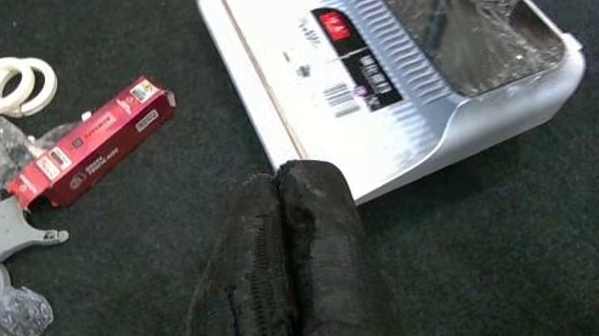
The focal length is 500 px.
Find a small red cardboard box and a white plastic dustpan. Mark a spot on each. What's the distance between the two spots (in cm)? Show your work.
Small red cardboard box: pixel (91, 144), depth ≈ 38.1 cm
White plastic dustpan: pixel (345, 75), depth ≈ 38.8 cm
Offset in the image plane ≈ 20.4 cm
Depth offset = 38.8 − 38.1 = 0.7 cm
Distance = √(offset in the image plane² + depth offset²) = √(20.4² + 0.7²) = 20.4 cm
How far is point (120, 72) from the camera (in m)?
0.463
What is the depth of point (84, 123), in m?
0.393
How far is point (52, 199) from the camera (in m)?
0.374
